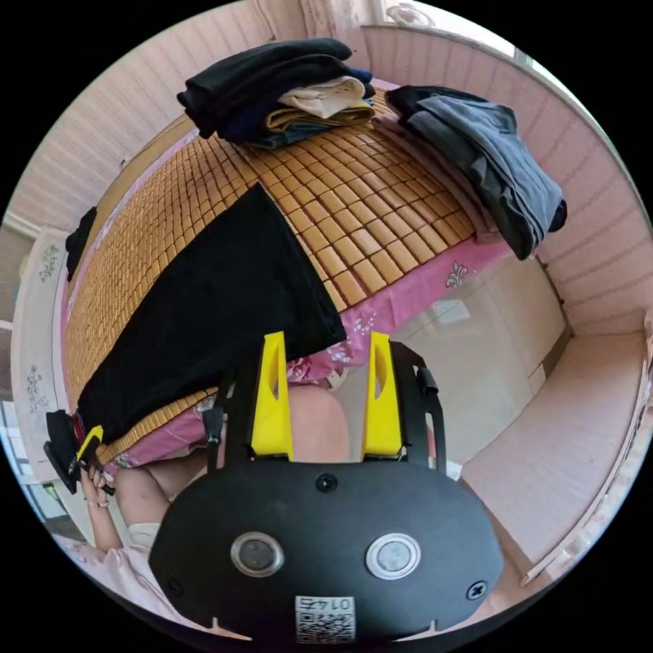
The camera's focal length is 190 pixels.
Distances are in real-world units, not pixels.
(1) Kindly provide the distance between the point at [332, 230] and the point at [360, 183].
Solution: 99 millimetres
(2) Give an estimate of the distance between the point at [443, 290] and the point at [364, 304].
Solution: 132 millimetres
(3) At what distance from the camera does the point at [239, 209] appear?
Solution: 261 millimetres
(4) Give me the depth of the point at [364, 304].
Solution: 222 millimetres
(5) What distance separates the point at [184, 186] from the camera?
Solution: 316 millimetres
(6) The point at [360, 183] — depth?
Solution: 237 millimetres
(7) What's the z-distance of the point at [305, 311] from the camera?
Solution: 221 millimetres
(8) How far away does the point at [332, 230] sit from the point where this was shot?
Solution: 235 millimetres
